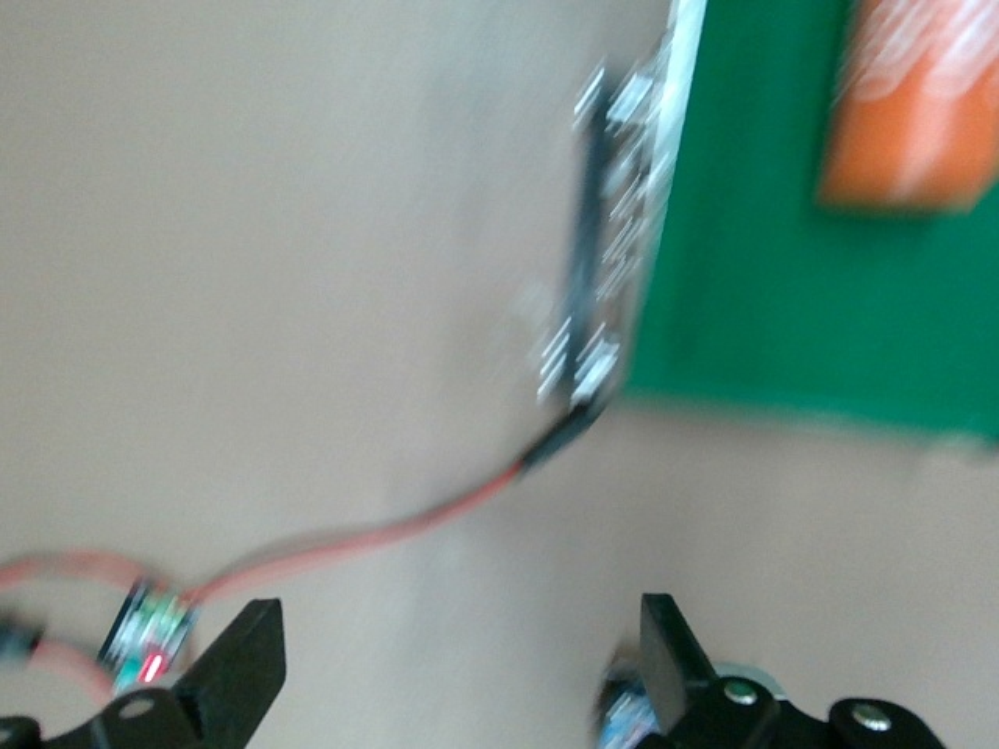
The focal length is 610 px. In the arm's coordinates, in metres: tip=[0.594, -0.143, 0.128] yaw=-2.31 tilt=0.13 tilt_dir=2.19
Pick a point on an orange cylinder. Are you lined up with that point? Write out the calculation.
Orange cylinder: pixel (913, 139)
Going straight down, the gripper lands at: (491, 446)
Gap right in the picture ≈ 0.141 m
Gap up in the picture ≈ 0.129 m
Picture right, in the arm's axes = (cos(yaw), sin(yaw)) = (cos(-2.31), sin(-2.31)) = (-0.674, -0.739)
Picture up, in the arm's axes = (-sin(yaw), cos(yaw)) = (0.739, -0.674)
Move = gap right * picture right + gap up * picture up = 0.141 * (-0.674, -0.739) + 0.129 * (0.739, -0.674) = (0.000, -0.191) m
Target = tip + move = (0.594, -0.143) + (0.000, -0.191) = (0.594, -0.334) m
Distance to move = sqrt(0.000^2 + (-0.191)^2) = 0.191 m
Lined up (within 0.02 m)? 0.191 >= 0.02, so no
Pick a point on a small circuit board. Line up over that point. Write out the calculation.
Small circuit board: pixel (153, 623)
Going straight down, the gripper lands at: (491, 446)
Gap right in the picture ≈ -0.175 m
Gap up in the picture ≈ -0.089 m
Picture right, in the arm's axes = (cos(yaw), sin(yaw)) = (cos(-2.31), sin(-2.31)) = (-0.674, -0.739)
Picture up, in the arm's axes = (-sin(yaw), cos(yaw)) = (0.739, -0.674)
Move = gap right * picture right + gap up * picture up = -0.175 * (-0.674, -0.739) + (-0.089) * (0.739, -0.674) = (0.052, 0.189) m
Target = tip + move = (0.594, -0.143) + (0.052, 0.189) = (0.646, 0.046) m
Distance to move = sqrt(0.052^2 + 0.189^2) = 0.196 m
Already lined up (within 0.02 m)? 0.196 >= 0.02, so no
